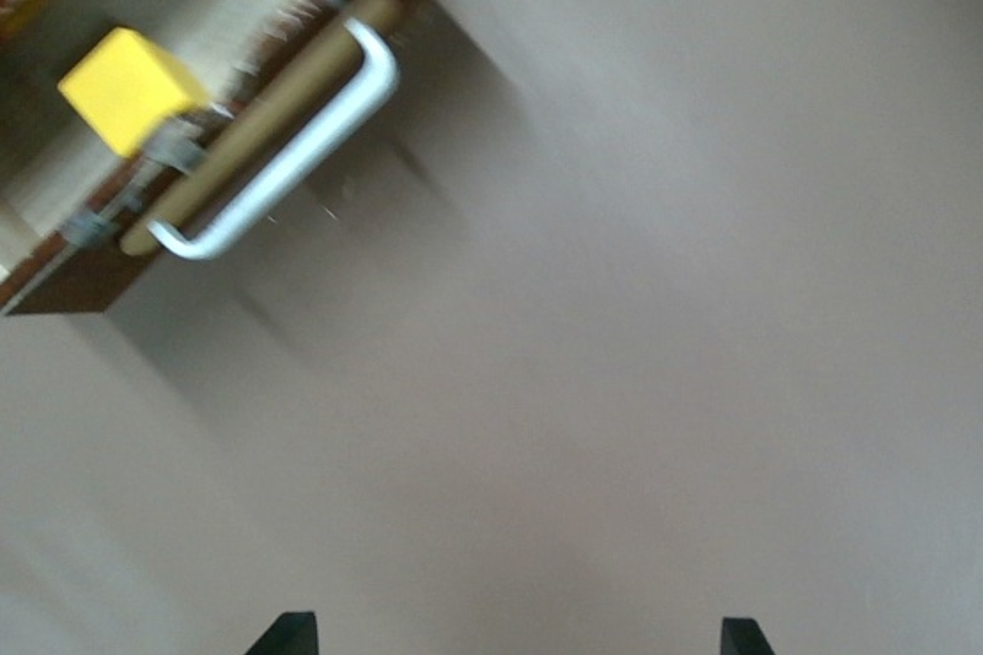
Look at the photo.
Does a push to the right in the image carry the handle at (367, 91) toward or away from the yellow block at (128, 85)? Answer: Away from
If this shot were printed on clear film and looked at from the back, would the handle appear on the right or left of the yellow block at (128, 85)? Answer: Left
